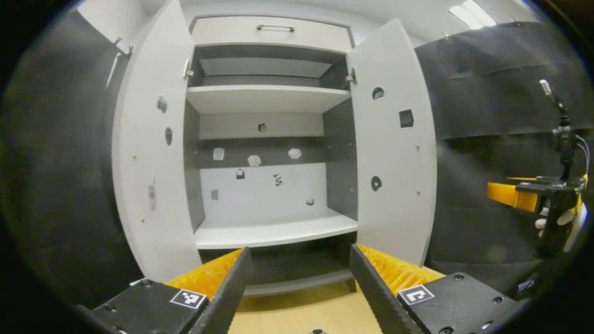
Are the camera and the spot at (343,212) separated by more than 120 centimetres?

no

Are the camera and the spot at (198,180) separated by more than 140 centimetres?

no

Are the camera and the spot at (143,114) separated by more than 50 centimetres?

no

Are the camera and the spot at (412,87) separated by more than 70 centimetres?

no

Are the camera and the spot at (309,140) separated by more than 50 centimetres?

yes

Are the camera and the spot at (203,26) separated by more than 30 centimetres?

yes

Checking: how far is the spot at (318,233) from my camera right now in cm? A rough figure will do.

~51 centimetres

